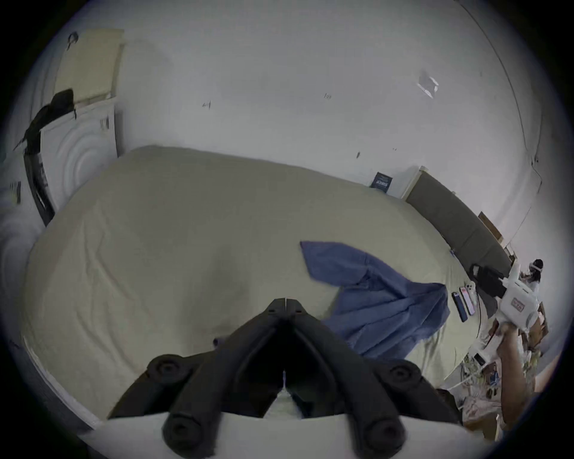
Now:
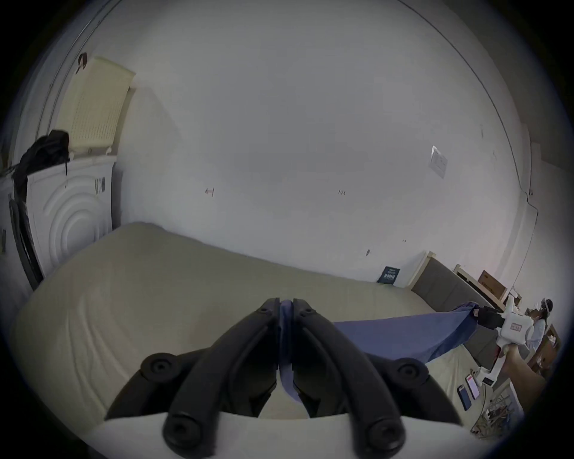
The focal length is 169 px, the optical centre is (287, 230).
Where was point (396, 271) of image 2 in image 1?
[389, 179]
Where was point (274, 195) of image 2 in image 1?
[265, 99]
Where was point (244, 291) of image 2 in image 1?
[241, 174]
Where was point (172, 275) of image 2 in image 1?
[177, 169]
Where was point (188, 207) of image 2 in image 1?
[187, 121]
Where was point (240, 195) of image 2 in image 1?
[234, 103]
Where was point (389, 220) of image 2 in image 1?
[378, 126]
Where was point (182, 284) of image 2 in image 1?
[186, 172]
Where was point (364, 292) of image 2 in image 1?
[355, 188]
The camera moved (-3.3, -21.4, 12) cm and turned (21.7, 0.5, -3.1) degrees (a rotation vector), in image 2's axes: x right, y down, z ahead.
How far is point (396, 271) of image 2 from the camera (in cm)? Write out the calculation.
Match in image 1: (389, 179)
Lens distortion: too large to triangulate
Depth ≈ 109.3 cm
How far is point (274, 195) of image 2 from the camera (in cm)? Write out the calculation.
Match in image 1: (265, 99)
Lens distortion: too large to triangulate
Depth ≈ 80.9 cm
